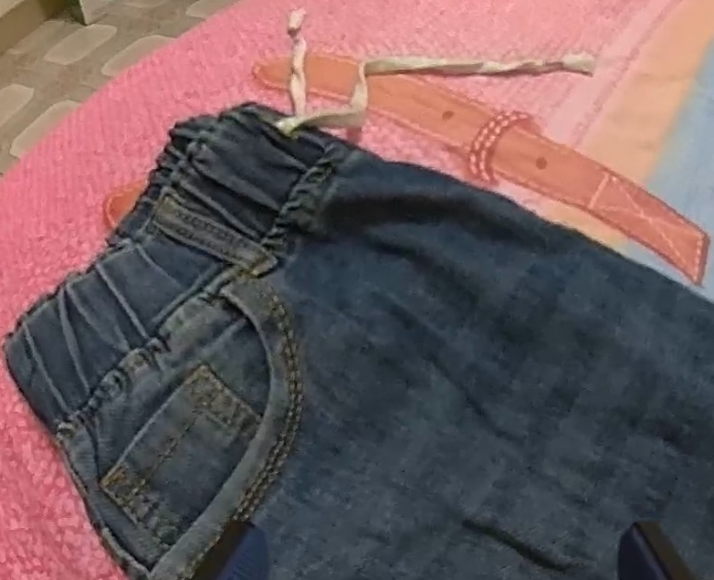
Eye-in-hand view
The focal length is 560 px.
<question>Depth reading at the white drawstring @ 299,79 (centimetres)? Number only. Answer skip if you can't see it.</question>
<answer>30.6</answer>
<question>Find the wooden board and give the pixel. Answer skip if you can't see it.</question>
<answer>skip</answer>
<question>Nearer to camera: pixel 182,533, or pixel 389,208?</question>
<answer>pixel 182,533</answer>
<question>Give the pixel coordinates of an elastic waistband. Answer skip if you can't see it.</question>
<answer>202,253</answer>
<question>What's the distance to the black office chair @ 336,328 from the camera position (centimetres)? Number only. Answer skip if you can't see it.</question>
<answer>skip</answer>
